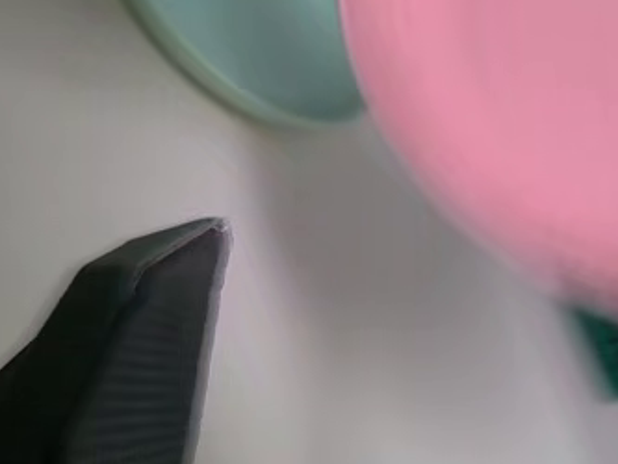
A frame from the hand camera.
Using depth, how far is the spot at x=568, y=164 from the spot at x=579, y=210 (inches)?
Straight line: 0.6 in.
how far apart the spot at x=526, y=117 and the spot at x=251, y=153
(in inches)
Just about 6.9 in.
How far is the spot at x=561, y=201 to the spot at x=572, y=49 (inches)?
Around 2.1 in, point to point.
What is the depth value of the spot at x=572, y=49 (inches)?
Close to 9.0 in.
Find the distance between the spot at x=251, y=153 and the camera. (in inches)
The spot at x=251, y=153 sits about 14.6 in away.
